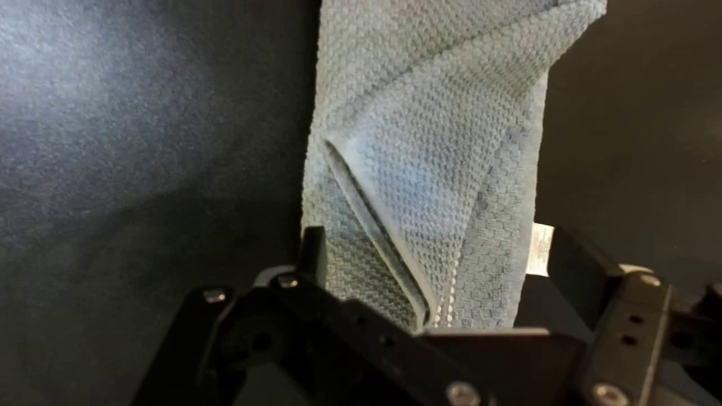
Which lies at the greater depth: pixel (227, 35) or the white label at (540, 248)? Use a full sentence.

Checking pixel (227, 35) against the white label at (540, 248), the farther from the camera turns out to be the white label at (540, 248).

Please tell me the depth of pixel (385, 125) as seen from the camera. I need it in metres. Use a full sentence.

The depth of pixel (385, 125) is 0.188 m.

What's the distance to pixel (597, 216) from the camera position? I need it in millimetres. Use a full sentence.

Pixel (597, 216) lies at roughly 308 mm from the camera.

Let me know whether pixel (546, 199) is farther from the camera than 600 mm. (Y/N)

N

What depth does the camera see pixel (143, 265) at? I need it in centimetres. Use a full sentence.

In camera coordinates, pixel (143, 265) has a depth of 18.3 cm.

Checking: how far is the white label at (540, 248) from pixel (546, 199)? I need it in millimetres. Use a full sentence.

A straight line from the white label at (540, 248) to pixel (546, 199) would be 35 mm long.

